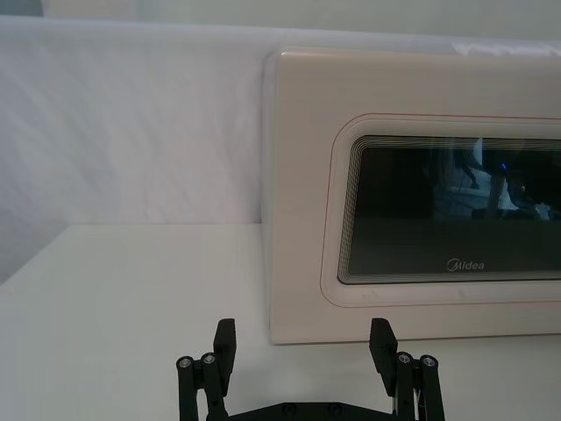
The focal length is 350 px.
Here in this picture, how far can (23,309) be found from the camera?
0.352 m

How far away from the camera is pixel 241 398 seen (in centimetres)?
26.4

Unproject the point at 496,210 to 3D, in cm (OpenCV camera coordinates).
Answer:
(17.0, 0.0, 27.6)

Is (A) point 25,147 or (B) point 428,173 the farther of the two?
(A) point 25,147

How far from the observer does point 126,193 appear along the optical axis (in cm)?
53.8

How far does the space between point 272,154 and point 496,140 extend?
6.40 inches

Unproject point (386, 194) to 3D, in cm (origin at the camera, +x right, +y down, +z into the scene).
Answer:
(7.7, -1.2, 26.1)

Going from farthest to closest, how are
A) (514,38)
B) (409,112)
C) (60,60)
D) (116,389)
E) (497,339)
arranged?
1. (514,38)
2. (60,60)
3. (497,339)
4. (116,389)
5. (409,112)

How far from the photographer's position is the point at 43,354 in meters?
0.298

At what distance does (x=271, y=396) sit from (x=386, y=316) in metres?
0.116

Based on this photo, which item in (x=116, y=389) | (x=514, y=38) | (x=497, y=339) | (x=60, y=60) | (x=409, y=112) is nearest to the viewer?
(x=409, y=112)

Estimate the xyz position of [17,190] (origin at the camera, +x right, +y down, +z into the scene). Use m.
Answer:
(-0.399, -0.030, 0.515)

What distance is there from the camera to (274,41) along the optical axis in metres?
0.478

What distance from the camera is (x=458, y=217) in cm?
27.6

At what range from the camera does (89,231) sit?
1.709 feet

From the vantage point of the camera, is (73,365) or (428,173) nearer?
(428,173)

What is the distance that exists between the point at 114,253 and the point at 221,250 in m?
0.142

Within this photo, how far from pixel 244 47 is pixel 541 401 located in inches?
19.44

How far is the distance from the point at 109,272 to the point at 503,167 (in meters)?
0.428

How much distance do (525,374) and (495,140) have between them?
20.0cm

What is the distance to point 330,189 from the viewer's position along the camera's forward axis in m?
0.250

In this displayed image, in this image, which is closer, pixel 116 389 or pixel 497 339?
pixel 116 389

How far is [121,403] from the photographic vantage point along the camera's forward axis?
257 millimetres
